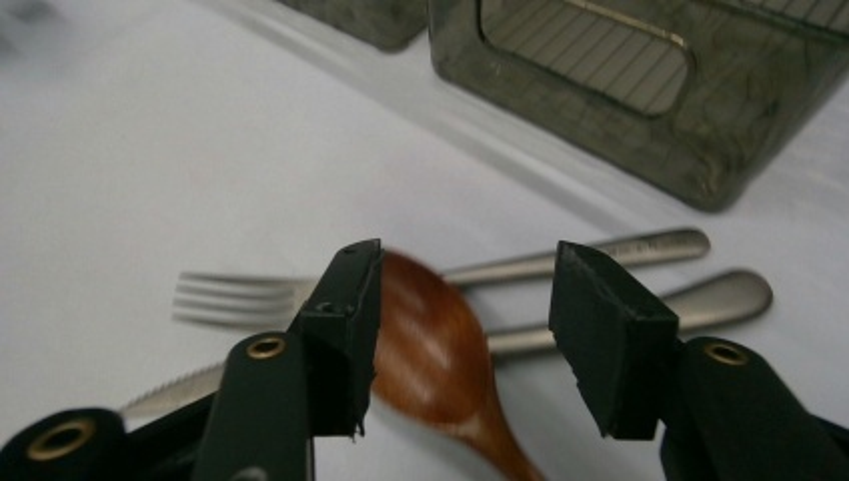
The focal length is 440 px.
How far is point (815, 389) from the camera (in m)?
0.13
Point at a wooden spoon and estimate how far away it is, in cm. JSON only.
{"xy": [435, 381], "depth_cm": 13.2}
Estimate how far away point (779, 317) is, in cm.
14.3
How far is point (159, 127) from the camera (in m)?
0.23
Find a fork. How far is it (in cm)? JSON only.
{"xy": [237, 301], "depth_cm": 17.4}
